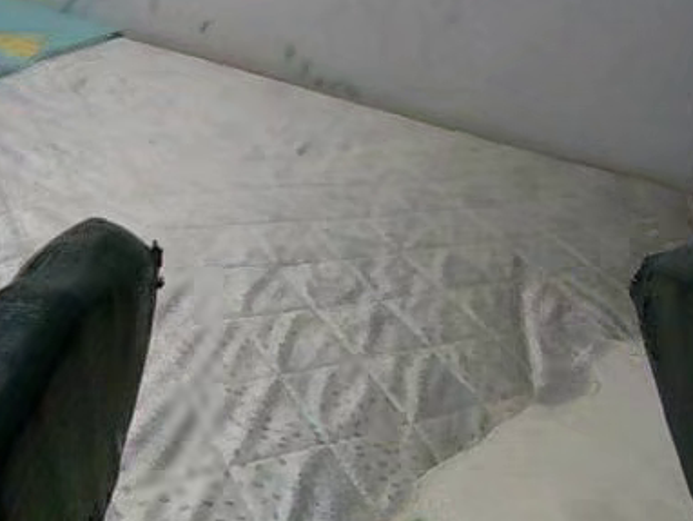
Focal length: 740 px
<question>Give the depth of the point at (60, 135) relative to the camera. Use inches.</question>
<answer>42.6 inches.</answer>
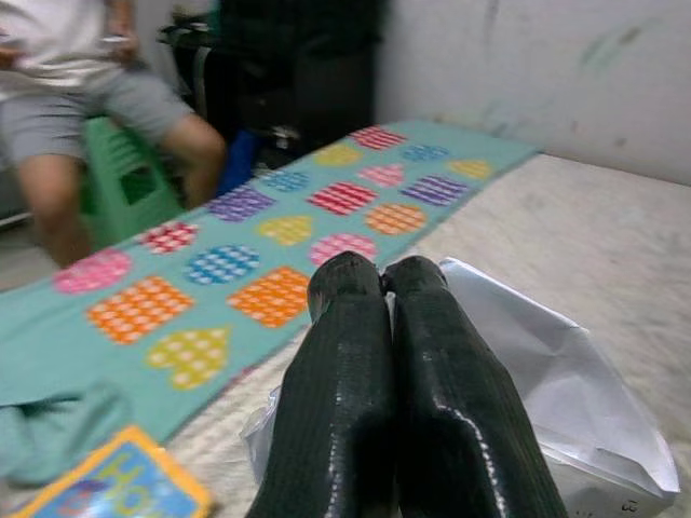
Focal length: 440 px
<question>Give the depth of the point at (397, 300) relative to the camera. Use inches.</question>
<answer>3.2 inches.</answer>
